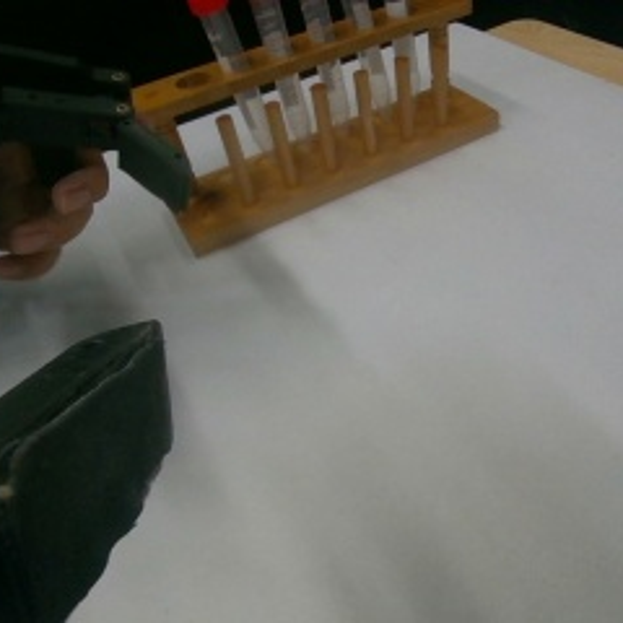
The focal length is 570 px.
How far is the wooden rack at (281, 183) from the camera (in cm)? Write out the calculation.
Actual size ≈ 10.2 cm
Opposite edges: (296, 34), (347, 189)
Size in pixels = √((347 − 296)² + (189 − 34)²) = 163 px
Distance = focal length × actual size / size in pixels = 570 × 10.2 / 163 = 35.7 cm
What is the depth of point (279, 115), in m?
0.34
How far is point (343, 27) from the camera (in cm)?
36.4
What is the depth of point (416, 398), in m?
0.26
